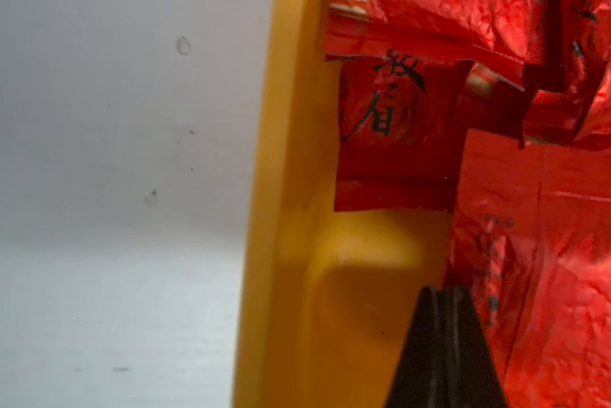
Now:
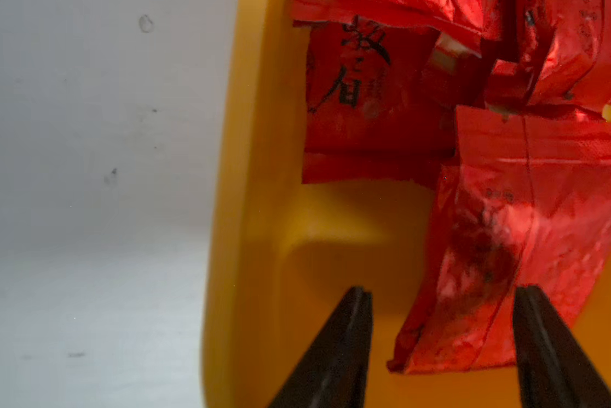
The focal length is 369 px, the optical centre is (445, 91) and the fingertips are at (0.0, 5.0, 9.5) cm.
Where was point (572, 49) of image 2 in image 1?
out of view
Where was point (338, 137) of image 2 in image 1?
[371, 165]
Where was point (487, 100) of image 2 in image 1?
[526, 131]
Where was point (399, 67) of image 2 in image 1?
[434, 94]
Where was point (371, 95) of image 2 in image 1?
[405, 123]
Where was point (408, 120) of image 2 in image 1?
[441, 149]
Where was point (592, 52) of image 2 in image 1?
out of view
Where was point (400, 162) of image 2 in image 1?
[434, 190]
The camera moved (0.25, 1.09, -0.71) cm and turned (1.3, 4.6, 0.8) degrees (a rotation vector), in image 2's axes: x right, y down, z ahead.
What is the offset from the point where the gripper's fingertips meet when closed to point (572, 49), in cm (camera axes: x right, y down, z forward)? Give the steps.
Match in image 1: out of view, so can't triangulate
Depth by eye ≈ 10.8 cm
Right of the camera = (x − centre x) × depth / focal length = (572 − 445) × 10.8 / 369 = 3.7 cm
Down from the camera = (y − centre y) × depth / focal length = (49 − 91) × 10.8 / 369 = -1.2 cm
Offset = (right, down, depth) − fingertips = (3.7, -1.2, 10.8) − (0.0, 5.0, 9.5) = (3.7, -6.2, 1.3) cm
Would closing now pinch that exact spot? no
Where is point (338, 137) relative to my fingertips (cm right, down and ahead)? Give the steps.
Match in image 1: (371, 165)
Lens distortion: small
With the camera's turn undone = (371, 165) rotated by (-1.3, -4.6, -0.8) degrees = (340, 177)
Disparity in y = 177 − 137 = 40 px
Pixels from centre = 177 − 91 = 86 px
Depth = (focal length × move down − pixels from centre × move ahead) / disparity = (369 × 1.09 − 86 × (-0.71)) / 40 = (402.21 − (-61.06)) / 40 = 463.27 / 40 = 11.6 cm
Right of the camera = (x − centre x) × depth / focal length = (338 − 445) × 11.6 / 369 = -3.4 cm
Down from the camera = (y − centre y) × depth / focal length = (137 − 91) × 11.6 / 369 = 1.4 cm
Offset = (right, down, depth) − fingertips = (-3.4, 1.4, 11.6) − (0.0, 5.0, 9.5) = (-3.4, -3.6, 2.1) cm
Would closing now pinch that exact spot? no
